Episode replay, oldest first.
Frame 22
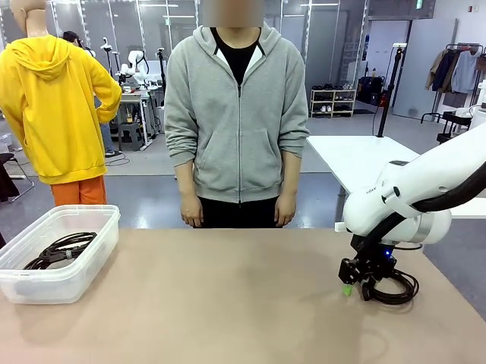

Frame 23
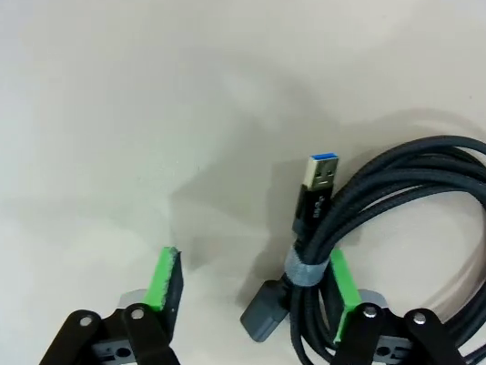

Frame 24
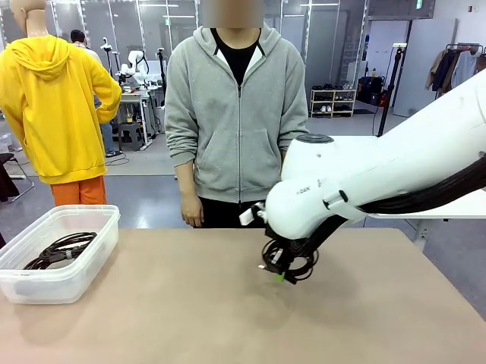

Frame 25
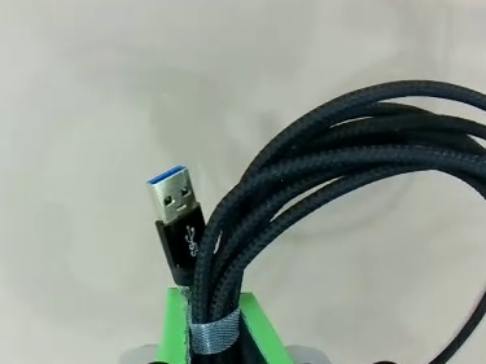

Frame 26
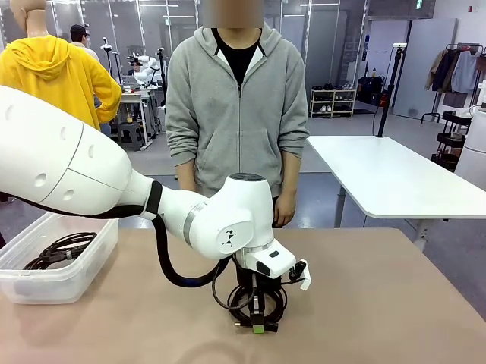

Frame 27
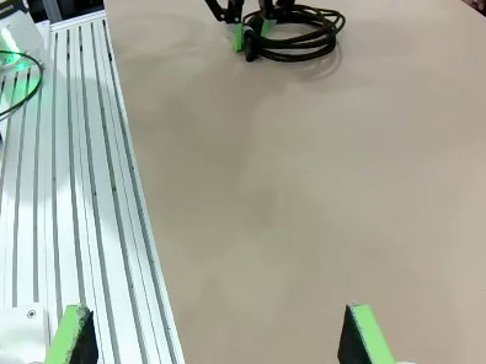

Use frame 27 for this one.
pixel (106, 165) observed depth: 645 mm
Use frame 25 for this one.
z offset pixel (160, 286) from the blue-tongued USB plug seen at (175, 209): 89 mm
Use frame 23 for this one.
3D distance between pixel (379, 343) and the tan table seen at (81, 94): 160 mm
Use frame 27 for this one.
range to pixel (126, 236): 552 mm
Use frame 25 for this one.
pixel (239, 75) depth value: 205 mm
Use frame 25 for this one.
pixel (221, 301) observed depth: 134 mm
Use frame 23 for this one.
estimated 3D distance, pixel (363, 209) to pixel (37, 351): 271 mm
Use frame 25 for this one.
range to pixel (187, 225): 138 mm
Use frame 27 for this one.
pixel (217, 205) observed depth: 388 mm
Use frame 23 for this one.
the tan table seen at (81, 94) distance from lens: 136 mm
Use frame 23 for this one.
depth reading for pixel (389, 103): 123 mm
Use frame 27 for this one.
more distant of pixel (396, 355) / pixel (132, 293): pixel (132, 293)
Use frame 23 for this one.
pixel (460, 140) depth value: 115 mm
